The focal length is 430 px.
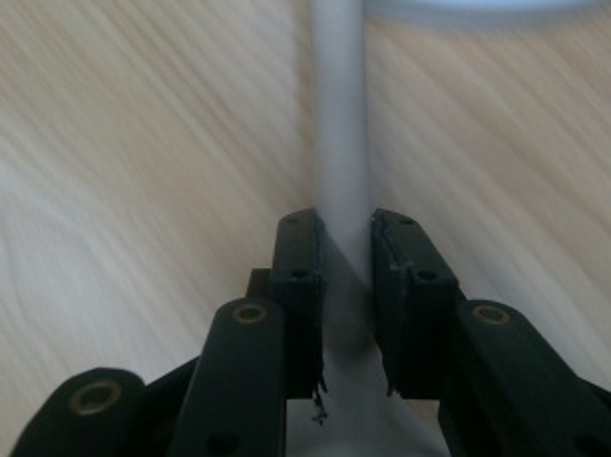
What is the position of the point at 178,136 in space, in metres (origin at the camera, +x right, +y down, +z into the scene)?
(-0.036, -0.026, 0.123)

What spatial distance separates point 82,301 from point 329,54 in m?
0.088

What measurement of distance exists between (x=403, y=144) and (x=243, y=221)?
0.052 meters

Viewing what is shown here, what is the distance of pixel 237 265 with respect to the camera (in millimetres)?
117

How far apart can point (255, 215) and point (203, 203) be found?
15 mm

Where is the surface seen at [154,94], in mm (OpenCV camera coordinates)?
(-44, -39, 124)

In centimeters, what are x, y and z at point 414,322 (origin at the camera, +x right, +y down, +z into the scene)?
(1.9, 1.7, 7.6)

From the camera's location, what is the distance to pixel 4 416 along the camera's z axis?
0.344 feet

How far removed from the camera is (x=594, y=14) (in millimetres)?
143

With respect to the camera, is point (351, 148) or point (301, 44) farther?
point (301, 44)

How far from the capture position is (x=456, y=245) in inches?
4.86

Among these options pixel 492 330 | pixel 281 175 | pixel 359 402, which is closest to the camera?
pixel 492 330

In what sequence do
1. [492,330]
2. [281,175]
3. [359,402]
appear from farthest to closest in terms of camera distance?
[281,175] → [359,402] → [492,330]

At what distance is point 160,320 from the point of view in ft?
0.369

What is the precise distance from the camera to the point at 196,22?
13.0 centimetres

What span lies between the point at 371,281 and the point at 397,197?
0.039 metres

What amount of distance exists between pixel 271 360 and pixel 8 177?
99 mm

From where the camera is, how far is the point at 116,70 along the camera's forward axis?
0.409 feet

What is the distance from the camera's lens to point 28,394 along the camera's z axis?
4.18 inches

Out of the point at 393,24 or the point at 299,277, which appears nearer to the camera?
the point at 299,277

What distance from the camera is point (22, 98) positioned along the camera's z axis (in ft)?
0.396

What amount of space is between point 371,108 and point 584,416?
98 mm
